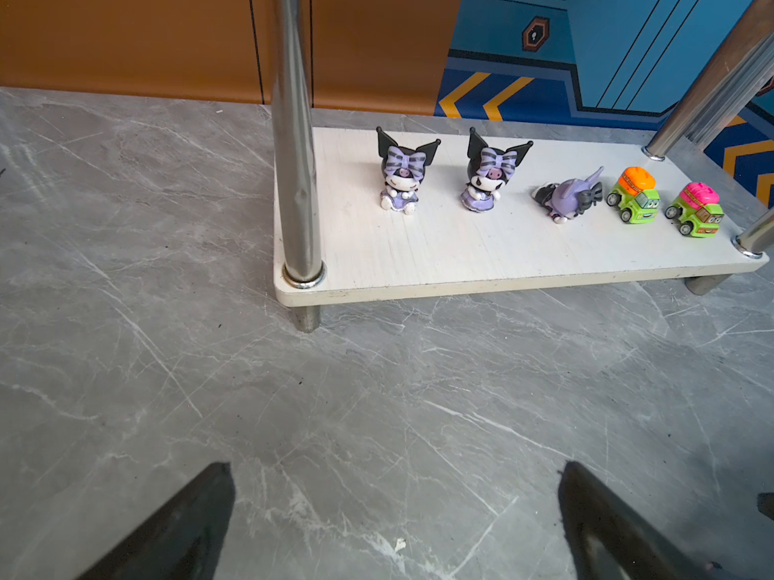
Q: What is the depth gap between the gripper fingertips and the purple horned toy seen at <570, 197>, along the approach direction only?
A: Roughly 24.3cm ahead of the tips.
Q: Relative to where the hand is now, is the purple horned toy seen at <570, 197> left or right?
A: Right for the purple horned toy seen at <570, 197>.
